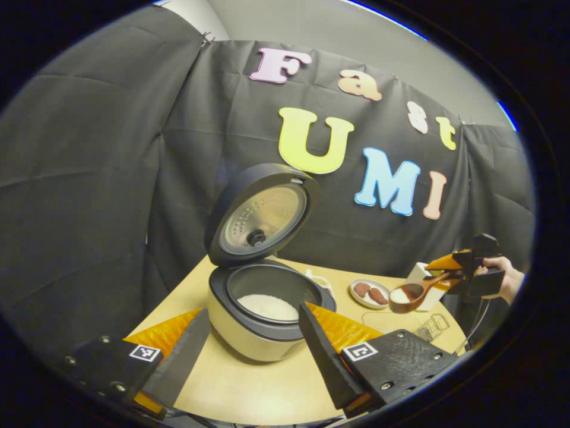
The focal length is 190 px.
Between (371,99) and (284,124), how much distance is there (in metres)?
0.555

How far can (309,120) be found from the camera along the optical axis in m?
0.801

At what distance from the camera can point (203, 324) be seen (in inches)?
4.46

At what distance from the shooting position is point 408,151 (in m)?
0.861

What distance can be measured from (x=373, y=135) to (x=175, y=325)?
3.522 ft

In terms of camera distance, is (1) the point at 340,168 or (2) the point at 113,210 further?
(1) the point at 340,168

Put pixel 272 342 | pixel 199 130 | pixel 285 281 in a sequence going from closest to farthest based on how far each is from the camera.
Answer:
pixel 272 342 → pixel 285 281 → pixel 199 130

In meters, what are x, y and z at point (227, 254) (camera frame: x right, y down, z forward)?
(-0.124, 0.101, 0.395)

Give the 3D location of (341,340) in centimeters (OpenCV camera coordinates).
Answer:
(3.6, 8.0, 8.3)

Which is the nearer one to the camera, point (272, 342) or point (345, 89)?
point (272, 342)

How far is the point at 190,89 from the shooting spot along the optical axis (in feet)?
2.193

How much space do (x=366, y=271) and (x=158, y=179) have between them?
1268mm

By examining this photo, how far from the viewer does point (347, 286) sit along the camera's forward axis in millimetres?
782

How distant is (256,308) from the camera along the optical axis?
0.424 metres

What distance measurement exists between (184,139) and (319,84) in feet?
2.499

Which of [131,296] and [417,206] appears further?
[417,206]

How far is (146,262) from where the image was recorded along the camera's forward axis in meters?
0.789

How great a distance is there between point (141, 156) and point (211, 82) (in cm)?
55.1

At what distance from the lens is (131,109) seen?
1.469 ft

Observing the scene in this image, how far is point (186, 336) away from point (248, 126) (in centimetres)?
90.1

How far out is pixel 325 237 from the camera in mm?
950

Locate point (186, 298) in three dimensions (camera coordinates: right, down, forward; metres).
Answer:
(-0.287, 0.289, 0.461)

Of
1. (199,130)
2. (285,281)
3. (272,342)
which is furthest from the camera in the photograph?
(199,130)
